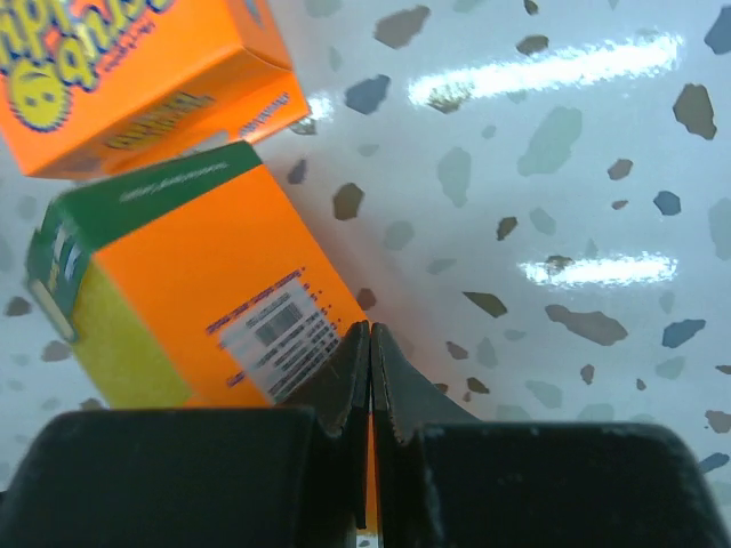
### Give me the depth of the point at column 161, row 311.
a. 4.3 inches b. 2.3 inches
a

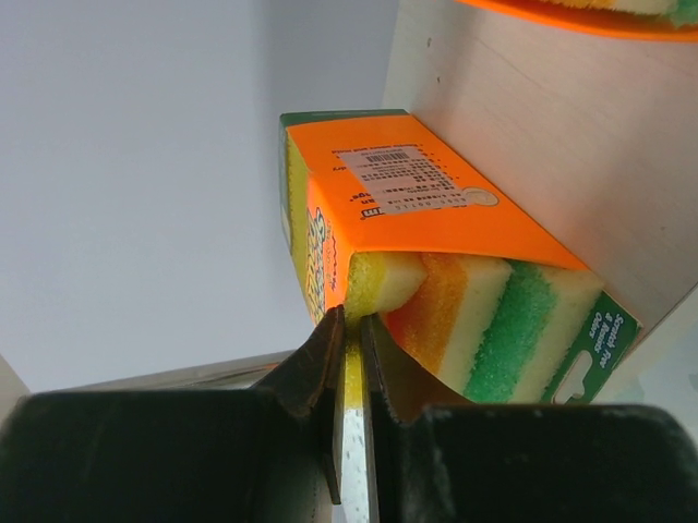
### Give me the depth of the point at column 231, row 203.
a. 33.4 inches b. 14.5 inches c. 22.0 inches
b

